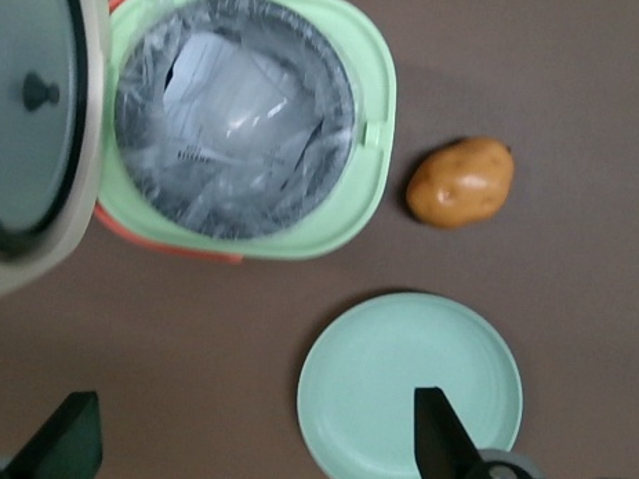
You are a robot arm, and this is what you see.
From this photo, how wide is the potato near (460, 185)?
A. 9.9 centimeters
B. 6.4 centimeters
B

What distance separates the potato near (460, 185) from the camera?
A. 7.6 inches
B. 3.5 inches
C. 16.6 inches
C

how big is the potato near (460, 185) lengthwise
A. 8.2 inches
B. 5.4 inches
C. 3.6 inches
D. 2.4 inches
C

